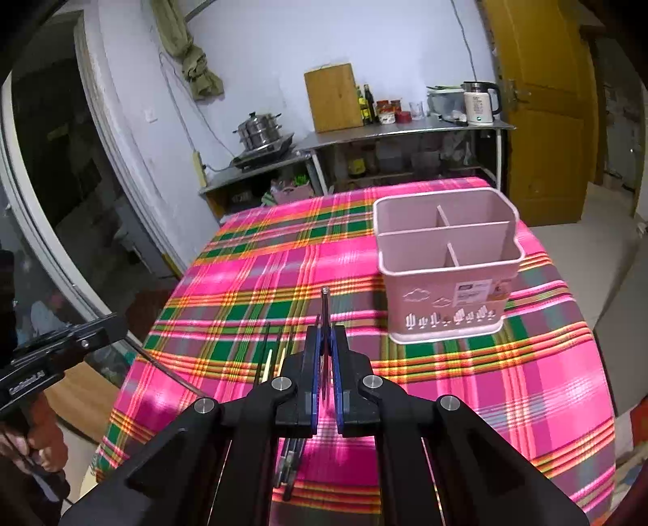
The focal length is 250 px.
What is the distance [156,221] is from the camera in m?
1.14

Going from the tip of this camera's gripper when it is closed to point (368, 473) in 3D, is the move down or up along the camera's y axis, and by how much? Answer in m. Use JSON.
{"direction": "down", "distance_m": 0.155}

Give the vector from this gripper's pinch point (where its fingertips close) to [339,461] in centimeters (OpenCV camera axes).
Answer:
(1.6, 14.9, 6.4)

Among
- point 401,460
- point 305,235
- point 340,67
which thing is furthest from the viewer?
point 340,67

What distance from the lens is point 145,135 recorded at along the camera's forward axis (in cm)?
92.0

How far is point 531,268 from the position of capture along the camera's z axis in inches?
11.05

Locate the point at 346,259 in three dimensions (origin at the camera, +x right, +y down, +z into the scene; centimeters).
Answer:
(3.9, -2.1, 42.0)

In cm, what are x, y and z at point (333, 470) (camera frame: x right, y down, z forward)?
(1.0, 19.4, 18.7)

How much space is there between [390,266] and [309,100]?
1544 mm

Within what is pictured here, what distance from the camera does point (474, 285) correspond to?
0.20 meters

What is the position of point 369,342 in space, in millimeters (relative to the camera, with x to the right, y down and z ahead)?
(57, 85, 291)

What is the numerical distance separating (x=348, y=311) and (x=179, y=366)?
0.948 ft

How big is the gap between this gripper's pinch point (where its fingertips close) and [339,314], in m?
0.21

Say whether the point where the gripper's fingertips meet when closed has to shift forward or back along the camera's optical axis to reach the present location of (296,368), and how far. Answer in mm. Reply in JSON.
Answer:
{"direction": "back", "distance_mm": 41}

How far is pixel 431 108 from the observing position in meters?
1.20

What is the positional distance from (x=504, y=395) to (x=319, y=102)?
5.472 feet

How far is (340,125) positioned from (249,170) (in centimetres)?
63.9

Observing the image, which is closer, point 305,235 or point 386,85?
point 305,235

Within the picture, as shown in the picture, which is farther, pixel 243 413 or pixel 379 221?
pixel 379 221

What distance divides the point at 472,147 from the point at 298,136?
1176 millimetres

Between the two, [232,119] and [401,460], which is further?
[232,119]

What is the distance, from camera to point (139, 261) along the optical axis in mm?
2548

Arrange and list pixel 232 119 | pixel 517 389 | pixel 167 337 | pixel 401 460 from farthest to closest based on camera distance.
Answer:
pixel 232 119, pixel 167 337, pixel 517 389, pixel 401 460

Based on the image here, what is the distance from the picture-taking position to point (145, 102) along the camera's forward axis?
0.86m

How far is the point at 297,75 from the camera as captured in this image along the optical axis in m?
1.23

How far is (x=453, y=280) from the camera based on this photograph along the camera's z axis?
0.20 m

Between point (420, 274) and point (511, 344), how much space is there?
0.16 metres
